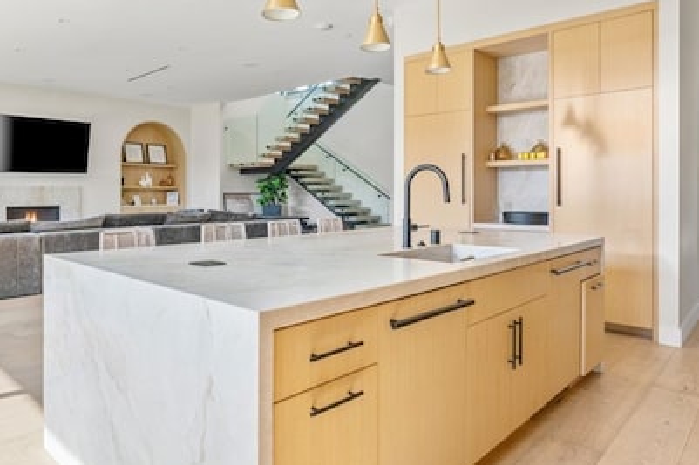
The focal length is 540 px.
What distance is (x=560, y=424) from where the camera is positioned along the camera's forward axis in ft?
9.17

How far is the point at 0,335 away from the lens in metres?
3.86

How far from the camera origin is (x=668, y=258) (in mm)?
4363

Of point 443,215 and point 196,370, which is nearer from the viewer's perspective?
point 196,370

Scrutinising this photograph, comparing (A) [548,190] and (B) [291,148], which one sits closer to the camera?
(A) [548,190]

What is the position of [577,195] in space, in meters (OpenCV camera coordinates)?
(1.85, -0.32, 4.72)

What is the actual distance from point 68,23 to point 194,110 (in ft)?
19.7

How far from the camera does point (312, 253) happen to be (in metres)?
2.34

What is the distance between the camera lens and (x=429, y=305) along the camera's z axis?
1.80 meters

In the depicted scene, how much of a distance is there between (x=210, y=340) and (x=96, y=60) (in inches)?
291

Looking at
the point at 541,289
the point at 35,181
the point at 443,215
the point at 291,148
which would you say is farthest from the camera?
the point at 291,148

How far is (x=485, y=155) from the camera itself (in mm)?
5381

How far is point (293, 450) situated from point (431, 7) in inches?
198

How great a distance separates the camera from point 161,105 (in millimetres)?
11028

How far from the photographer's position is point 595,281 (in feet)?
10.9

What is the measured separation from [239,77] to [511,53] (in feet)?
16.3

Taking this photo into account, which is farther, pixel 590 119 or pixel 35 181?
pixel 35 181

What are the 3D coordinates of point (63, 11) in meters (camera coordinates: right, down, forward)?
(-3.03, -2.35, 5.19)

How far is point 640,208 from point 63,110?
929cm

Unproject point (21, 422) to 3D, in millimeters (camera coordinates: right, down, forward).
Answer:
(-1582, 916, 2480)

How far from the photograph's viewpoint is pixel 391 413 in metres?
1.65

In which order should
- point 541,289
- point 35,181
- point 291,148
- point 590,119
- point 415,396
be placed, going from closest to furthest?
point 415,396 < point 541,289 < point 590,119 < point 35,181 < point 291,148

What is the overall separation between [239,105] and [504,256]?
11.0m
